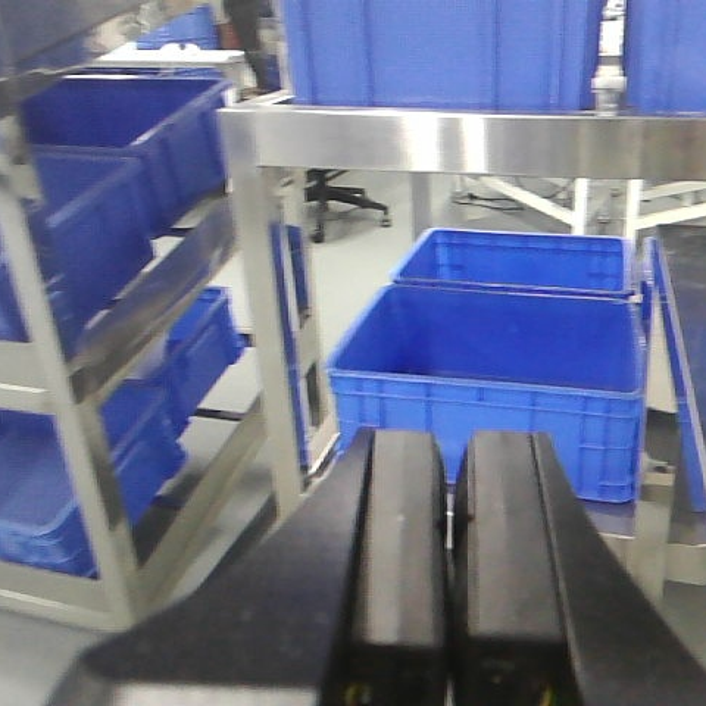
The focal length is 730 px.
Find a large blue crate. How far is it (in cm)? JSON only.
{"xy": [543, 264], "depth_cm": 133.8}
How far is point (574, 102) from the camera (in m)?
0.740
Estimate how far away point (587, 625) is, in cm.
7.1
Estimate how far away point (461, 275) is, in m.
1.378
